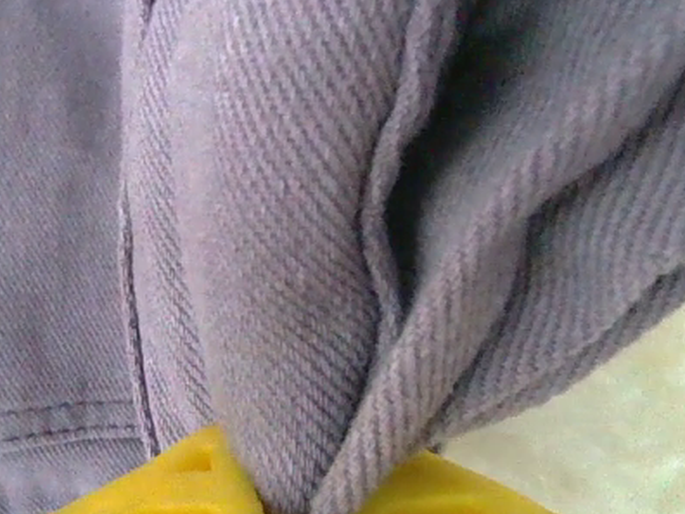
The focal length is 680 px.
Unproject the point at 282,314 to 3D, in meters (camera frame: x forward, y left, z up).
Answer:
(0.067, 0.006, -0.006)

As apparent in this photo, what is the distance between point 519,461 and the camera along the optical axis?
0.919ft

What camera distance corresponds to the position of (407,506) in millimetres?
73

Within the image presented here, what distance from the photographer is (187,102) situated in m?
0.067

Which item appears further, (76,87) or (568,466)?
(568,466)

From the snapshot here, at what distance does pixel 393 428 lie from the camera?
2.57 inches

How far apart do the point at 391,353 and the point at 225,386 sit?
0.061ft

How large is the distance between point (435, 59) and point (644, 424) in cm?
23.6

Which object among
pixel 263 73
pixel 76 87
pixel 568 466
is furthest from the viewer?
pixel 568 466

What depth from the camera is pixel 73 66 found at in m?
0.130

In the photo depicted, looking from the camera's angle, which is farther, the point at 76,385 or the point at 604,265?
the point at 76,385

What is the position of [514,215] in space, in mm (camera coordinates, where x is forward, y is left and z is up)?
(62, -15, 4)

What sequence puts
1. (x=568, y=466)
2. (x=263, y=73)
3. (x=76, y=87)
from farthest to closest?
(x=568, y=466) > (x=76, y=87) > (x=263, y=73)

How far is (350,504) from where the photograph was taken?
7.1cm

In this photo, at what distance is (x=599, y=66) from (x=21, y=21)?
0.372ft

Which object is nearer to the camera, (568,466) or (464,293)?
(464,293)

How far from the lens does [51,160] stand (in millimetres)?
135

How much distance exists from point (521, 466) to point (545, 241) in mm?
233

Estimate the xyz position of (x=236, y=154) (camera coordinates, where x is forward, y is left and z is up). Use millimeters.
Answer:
(64, 10, 10)

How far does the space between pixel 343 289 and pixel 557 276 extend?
0.020 meters

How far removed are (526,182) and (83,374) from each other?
0.115 meters

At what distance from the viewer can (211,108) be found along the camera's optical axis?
64 millimetres

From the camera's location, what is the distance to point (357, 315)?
6.7 centimetres
